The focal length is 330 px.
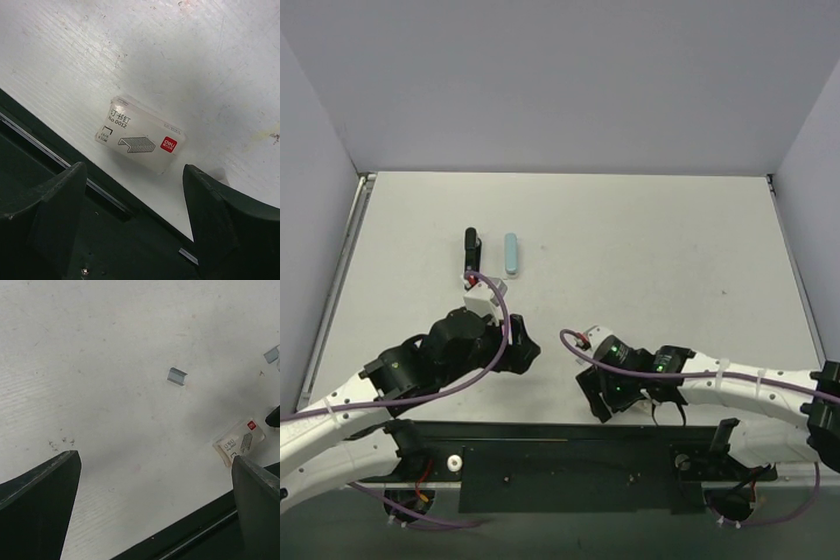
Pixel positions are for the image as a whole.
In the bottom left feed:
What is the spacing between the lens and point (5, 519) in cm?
8.6

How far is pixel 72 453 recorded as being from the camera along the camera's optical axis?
0.487 feet

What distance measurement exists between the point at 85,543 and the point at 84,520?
2.1cm

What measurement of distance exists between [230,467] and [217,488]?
0.03 metres

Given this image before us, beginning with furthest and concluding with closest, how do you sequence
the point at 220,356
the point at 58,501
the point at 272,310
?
the point at 272,310
the point at 220,356
the point at 58,501

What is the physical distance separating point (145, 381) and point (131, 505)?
0.12 metres

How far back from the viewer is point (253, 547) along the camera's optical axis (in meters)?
0.11

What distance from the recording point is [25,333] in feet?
0.96

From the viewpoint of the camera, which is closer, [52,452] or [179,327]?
[52,452]

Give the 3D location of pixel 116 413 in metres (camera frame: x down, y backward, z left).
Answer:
(-0.006, -0.313, 0.022)

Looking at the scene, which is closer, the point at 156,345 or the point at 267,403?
the point at 156,345

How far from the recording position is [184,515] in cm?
32.7

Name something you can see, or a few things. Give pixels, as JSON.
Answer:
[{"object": "clear staple box", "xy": [241, 443]}]

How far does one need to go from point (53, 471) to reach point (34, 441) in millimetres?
177

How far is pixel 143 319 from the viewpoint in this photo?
1.080 feet

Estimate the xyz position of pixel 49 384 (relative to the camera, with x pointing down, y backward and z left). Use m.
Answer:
(-0.032, -0.295, 0.080)

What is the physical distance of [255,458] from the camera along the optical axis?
1.190ft

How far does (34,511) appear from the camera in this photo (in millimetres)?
103
